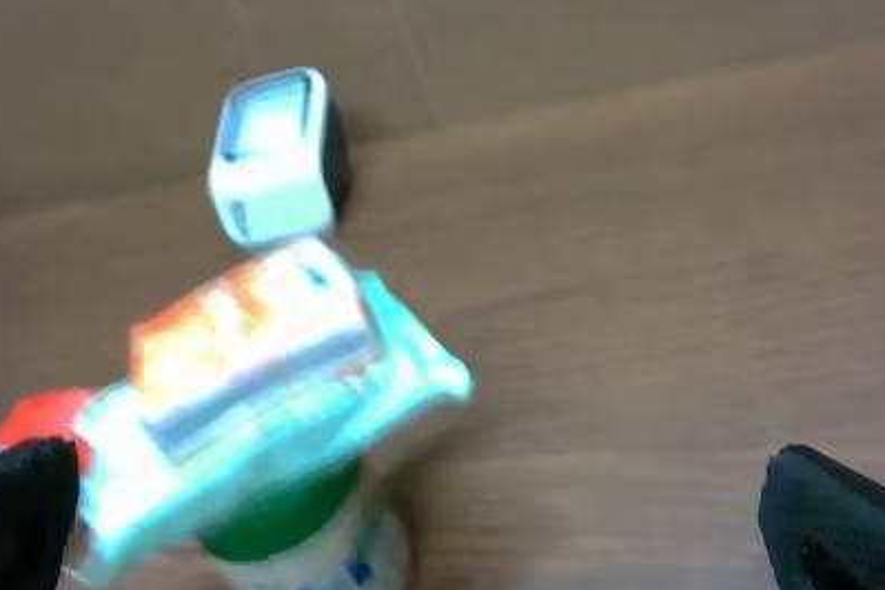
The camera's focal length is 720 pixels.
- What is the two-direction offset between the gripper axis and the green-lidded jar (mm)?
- Left: 38 millimetres, down: 127 millimetres
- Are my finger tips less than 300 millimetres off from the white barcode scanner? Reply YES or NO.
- NO
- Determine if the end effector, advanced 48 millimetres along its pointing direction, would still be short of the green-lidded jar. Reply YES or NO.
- YES
